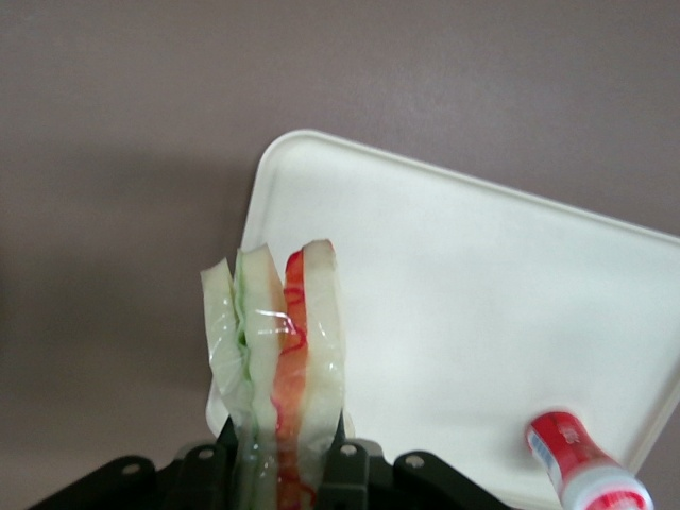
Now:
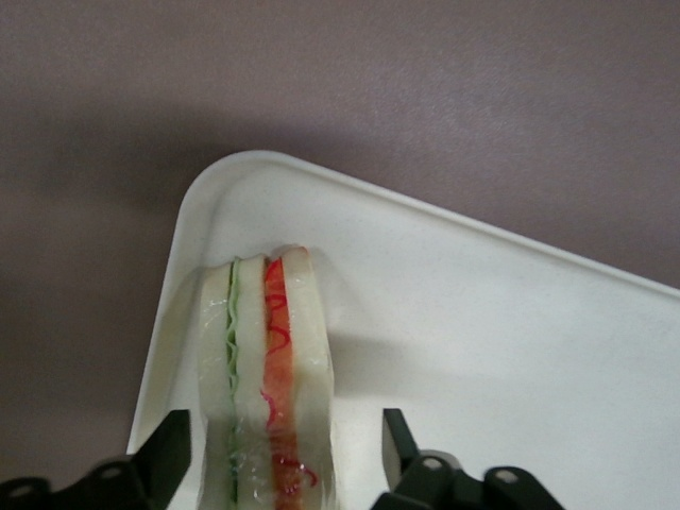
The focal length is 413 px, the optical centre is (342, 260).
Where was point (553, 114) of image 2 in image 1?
[475, 105]
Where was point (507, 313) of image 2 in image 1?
[459, 228]
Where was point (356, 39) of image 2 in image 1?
[357, 70]
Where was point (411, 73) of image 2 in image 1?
[390, 87]
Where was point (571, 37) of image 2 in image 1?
[480, 61]
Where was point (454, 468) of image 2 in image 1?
on the gripper
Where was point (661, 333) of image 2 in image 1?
[559, 237]
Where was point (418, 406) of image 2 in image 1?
[408, 292]
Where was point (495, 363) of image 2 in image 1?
[455, 262]
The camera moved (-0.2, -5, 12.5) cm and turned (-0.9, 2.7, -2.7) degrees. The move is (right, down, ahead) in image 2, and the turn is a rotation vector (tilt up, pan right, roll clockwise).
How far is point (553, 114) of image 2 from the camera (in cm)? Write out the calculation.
Same point in image 1: (475, 105)
Lens distortion: small
With the camera's turn undone = (475, 105) rotated by (0.9, -2.7, 2.7) degrees = (462, 106)
Disparity in x = 462 - 553 = -91 px
Pixels from centre = 462 - 342 = 120 px
Depth = (focal length * move right - pixels from centre * move ahead) / disparity = (413 * (-0.2) - 120 * 12.5) / (-91) = (-82.6 - 1500) / (-91) = -1582.6 / (-91) = 17.4 cm
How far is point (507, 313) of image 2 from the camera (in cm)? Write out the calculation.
Same point in image 1: (459, 228)
Lens distortion: small
With the camera's turn undone = (459, 228) rotated by (0.9, -2.7, 2.7) degrees = (440, 227)
Disparity in y = 227 - 313 = -86 px
Pixels from centre = 227 - 260 = -33 px
Depth = (focal length * move down - pixels from centre * move ahead) / disparity = (413 * (-5) - (-33) * 12.5) / (-86) = (-2065 - (-412.5)) / (-86) = -1652.5 / (-86) = 19.2 cm
